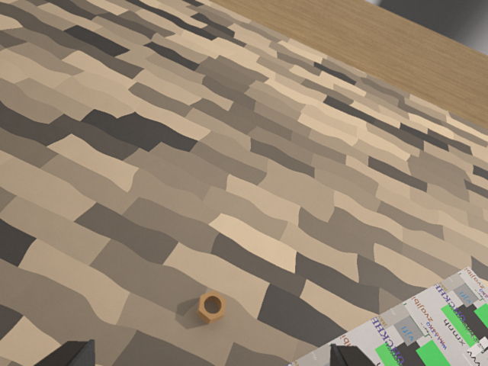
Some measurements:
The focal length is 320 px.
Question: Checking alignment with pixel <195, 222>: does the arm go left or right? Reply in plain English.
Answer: To center on pixel <195, 222>, the arm must translate left.

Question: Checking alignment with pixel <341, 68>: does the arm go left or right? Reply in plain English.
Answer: To center on pixel <341, 68>, the arm must translate right.

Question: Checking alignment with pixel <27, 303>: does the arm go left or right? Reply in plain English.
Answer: To center on pixel <27, 303>, the arm must translate left.

